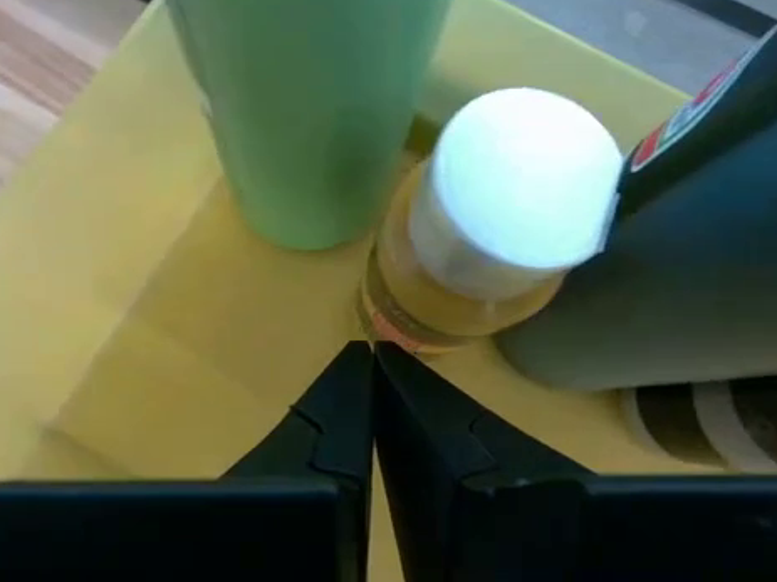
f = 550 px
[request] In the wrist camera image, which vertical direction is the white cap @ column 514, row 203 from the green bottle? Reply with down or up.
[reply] down
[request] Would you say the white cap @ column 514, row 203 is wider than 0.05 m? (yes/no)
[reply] no
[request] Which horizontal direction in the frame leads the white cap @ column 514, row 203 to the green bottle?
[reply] left
